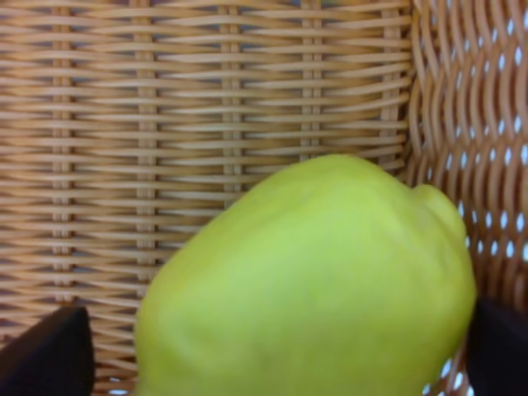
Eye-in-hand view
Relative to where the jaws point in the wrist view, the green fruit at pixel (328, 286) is 0.8 inches up.
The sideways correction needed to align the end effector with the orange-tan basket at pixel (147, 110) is 1.6 inches to the left.
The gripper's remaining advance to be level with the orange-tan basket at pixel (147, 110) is 2.1 inches.
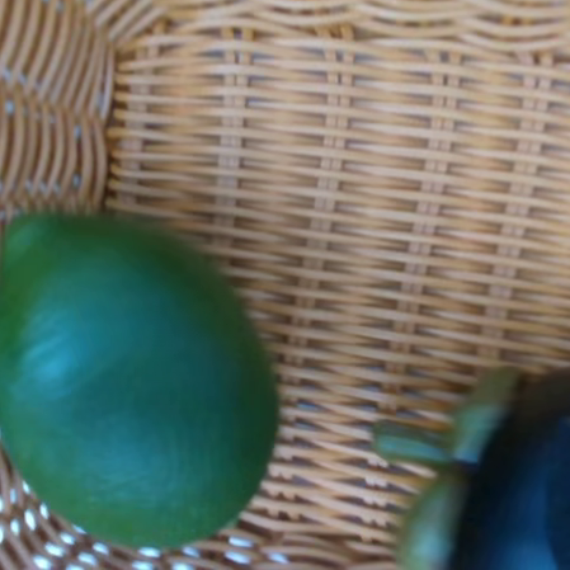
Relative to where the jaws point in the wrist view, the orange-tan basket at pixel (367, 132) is 1.3 inches up.
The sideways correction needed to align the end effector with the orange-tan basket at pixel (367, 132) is 1.2 inches to the right.
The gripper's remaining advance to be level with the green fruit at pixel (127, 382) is 1.0 inches.
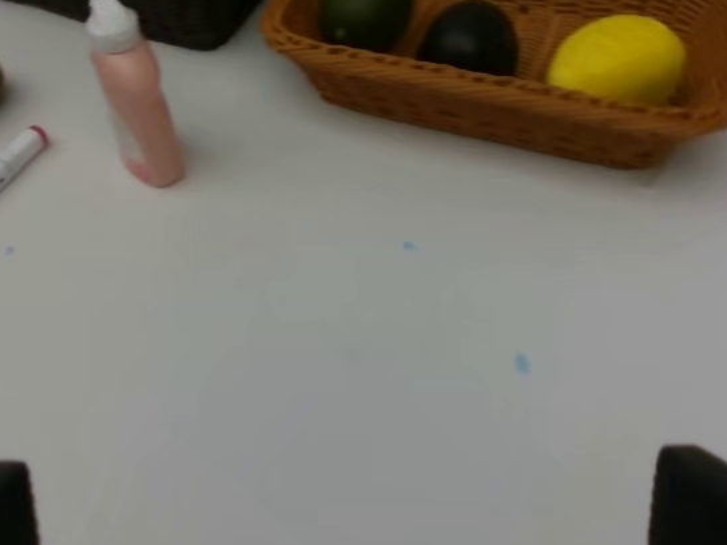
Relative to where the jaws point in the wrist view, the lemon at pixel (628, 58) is 0.7 inches up.
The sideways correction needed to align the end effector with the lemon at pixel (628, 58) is 6.9 inches to the right.
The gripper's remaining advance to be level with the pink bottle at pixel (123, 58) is 15.0 inches.
